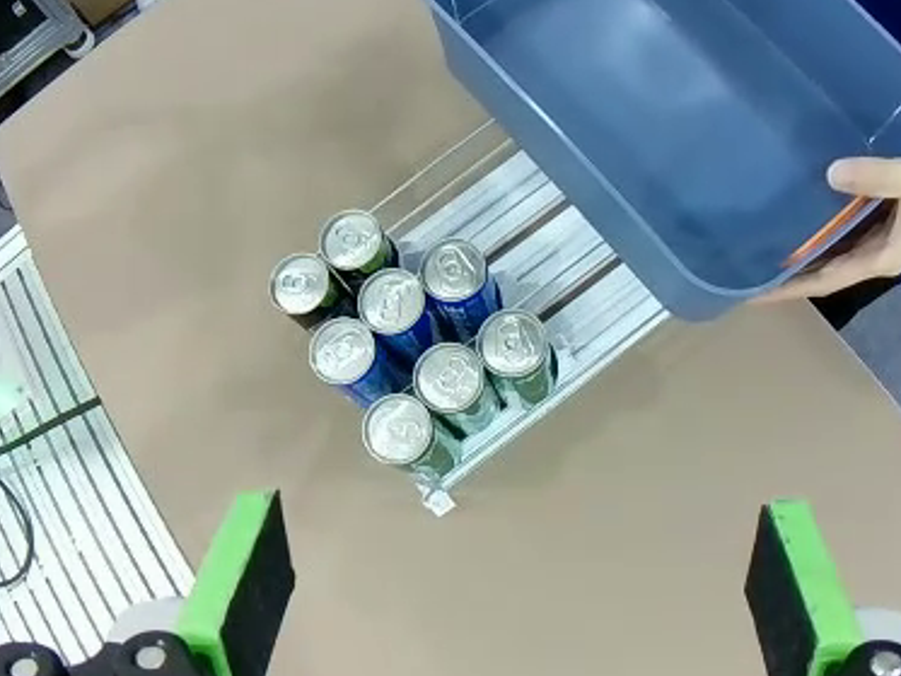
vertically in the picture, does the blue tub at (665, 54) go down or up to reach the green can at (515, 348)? down
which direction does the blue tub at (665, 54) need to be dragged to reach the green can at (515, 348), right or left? left
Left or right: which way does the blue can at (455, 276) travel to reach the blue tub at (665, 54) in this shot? right
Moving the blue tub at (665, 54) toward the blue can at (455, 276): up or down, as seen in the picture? down
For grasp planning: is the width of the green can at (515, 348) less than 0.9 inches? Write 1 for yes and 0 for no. 0
